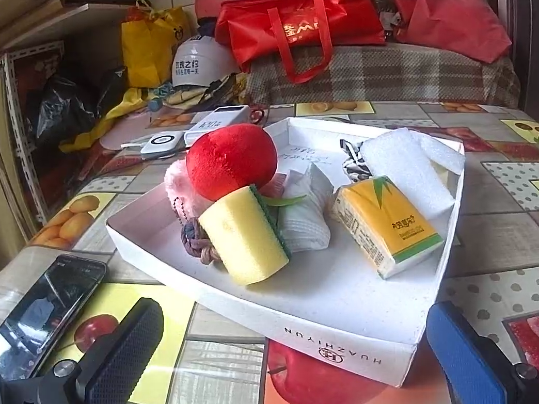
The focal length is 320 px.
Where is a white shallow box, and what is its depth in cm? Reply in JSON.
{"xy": [340, 346], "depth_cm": 14.2}
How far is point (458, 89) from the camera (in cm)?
68.1
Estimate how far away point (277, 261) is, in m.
0.20
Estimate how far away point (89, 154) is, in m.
0.91
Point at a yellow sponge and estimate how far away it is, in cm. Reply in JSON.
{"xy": [244, 243], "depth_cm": 19.7}
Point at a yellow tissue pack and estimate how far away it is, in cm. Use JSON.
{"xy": [385, 226], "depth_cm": 21.3}
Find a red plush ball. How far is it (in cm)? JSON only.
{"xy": [230, 161], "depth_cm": 19.9}
